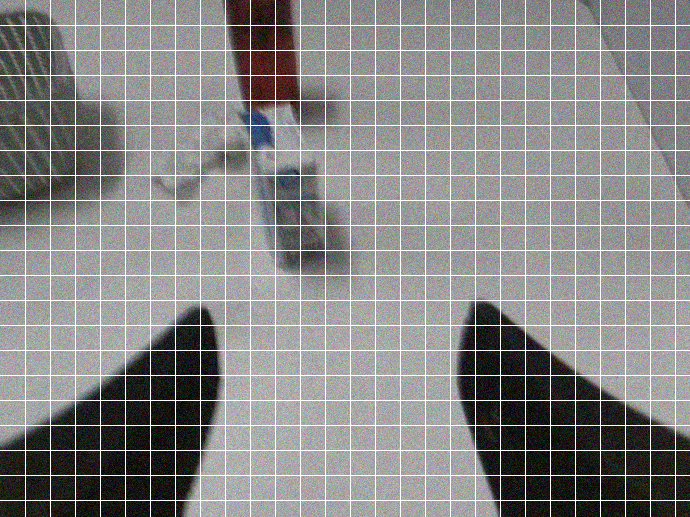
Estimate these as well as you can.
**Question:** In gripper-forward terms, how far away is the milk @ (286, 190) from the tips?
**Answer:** About 8.6 inches.

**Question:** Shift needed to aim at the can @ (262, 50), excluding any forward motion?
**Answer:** 2.3 inches to the left / 1.3 inches up.

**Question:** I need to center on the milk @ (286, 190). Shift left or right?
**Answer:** Left.

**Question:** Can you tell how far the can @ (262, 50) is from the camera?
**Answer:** About 17.5 inches.

